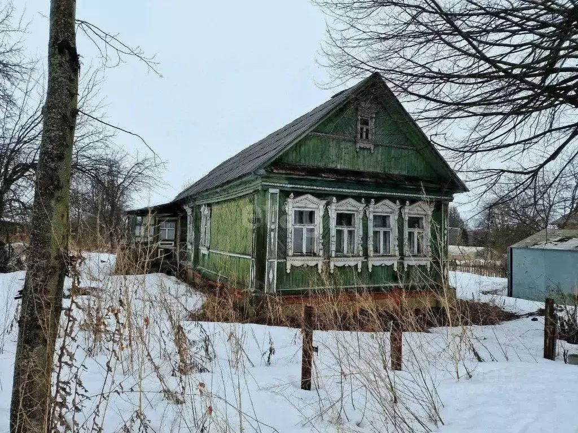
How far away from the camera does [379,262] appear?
956 centimetres

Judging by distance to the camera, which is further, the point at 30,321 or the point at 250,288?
the point at 250,288

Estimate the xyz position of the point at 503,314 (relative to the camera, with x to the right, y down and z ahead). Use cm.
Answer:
(577, 264, 996)

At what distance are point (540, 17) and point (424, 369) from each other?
198 inches

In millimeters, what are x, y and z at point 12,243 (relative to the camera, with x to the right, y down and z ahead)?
(-12363, 1197, 16500)

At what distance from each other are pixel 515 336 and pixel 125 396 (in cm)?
715

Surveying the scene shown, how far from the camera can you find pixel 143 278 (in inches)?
124

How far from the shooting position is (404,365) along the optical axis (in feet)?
12.9

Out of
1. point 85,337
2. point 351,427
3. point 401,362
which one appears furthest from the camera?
point 85,337

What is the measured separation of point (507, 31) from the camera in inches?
201

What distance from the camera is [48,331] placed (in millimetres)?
2348

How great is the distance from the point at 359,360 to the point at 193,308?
17.8ft

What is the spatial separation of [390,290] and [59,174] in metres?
8.67

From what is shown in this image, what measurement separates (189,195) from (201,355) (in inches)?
395

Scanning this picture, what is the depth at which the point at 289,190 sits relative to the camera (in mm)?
8484

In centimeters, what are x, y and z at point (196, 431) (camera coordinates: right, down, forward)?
(-66, 152, 262)

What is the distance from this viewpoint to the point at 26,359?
238cm

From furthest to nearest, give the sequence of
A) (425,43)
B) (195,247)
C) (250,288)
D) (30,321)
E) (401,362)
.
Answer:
(195,247)
(250,288)
(425,43)
(401,362)
(30,321)

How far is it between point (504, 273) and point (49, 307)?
2532cm

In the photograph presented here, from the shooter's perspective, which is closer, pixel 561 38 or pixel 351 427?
pixel 351 427

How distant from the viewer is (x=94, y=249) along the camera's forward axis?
5.63 meters

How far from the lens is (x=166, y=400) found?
10.8ft
